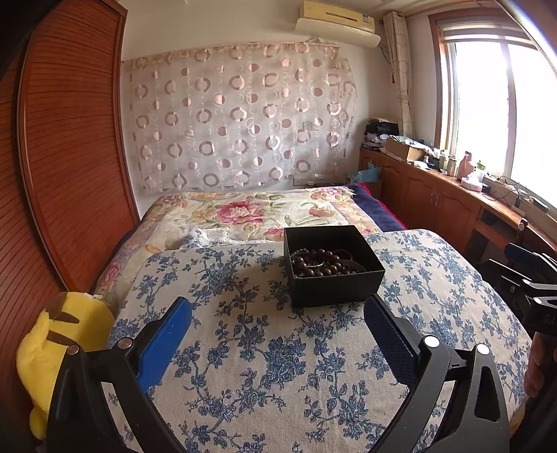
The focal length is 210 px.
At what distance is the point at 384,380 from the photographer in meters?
0.181

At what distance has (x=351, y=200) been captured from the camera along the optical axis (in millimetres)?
1334

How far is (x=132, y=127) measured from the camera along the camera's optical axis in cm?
153.9

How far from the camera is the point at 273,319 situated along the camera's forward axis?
0.269 metres

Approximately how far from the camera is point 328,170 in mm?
2136

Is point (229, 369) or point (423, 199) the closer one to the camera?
point (229, 369)

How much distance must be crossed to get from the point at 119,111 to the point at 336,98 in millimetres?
1902

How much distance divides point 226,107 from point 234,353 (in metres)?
2.029

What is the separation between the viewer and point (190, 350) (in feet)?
0.725

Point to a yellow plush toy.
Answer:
[56,348]

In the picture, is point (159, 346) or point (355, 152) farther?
point (355, 152)

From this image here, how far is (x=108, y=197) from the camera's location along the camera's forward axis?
0.815m

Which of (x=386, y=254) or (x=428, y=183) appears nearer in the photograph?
(x=386, y=254)

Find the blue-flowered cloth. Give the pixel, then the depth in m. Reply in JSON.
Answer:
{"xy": [272, 348], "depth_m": 0.231}

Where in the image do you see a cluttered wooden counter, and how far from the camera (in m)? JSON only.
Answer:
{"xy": [452, 181], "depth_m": 1.100}

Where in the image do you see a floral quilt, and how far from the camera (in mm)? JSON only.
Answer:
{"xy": [264, 212], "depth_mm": 1204}

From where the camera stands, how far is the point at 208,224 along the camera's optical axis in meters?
1.088

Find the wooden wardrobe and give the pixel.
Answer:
(70, 156)

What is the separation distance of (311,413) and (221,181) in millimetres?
2109

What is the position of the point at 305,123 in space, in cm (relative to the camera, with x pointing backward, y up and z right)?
(-188.3, 111.6, 26.7)

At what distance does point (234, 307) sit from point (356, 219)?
39.16 inches

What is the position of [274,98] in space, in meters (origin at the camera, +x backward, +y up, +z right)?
(-1.716, 1.303, -0.039)

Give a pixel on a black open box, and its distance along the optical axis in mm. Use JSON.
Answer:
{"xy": [332, 266], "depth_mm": 303}
